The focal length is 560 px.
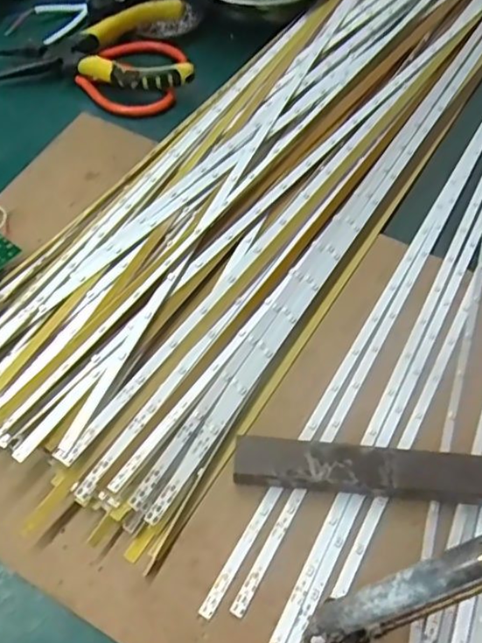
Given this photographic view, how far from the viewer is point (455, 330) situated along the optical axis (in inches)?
12.51

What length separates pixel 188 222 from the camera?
31.8 centimetres

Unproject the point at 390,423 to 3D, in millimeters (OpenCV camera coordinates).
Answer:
(78, 53, 291)

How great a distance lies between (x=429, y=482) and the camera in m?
0.257

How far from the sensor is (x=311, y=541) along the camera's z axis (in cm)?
25.9

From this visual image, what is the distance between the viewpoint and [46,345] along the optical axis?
0.902 feet

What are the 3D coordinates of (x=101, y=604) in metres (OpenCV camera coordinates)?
(-0.062, 0.125, 0.244)

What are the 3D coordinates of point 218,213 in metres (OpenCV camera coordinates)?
(-0.013, -0.061, 0.315)

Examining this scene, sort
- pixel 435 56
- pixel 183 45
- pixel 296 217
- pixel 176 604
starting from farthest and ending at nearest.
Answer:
pixel 183 45, pixel 435 56, pixel 296 217, pixel 176 604

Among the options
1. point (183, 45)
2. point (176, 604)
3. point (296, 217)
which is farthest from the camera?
point (183, 45)

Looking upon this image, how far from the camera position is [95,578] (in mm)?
250

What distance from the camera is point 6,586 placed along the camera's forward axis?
250mm

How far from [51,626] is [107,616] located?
25mm

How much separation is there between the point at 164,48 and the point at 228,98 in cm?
9.2

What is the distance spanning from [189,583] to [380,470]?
10.1 cm

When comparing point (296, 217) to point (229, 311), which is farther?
point (296, 217)

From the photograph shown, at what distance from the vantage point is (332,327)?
323mm

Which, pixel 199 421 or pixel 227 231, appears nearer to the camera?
pixel 199 421

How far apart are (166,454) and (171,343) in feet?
0.188

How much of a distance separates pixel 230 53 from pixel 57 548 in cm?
38.3

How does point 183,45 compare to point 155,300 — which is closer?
point 155,300

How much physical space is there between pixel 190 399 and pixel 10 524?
0.102 metres

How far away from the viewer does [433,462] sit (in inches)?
10.37
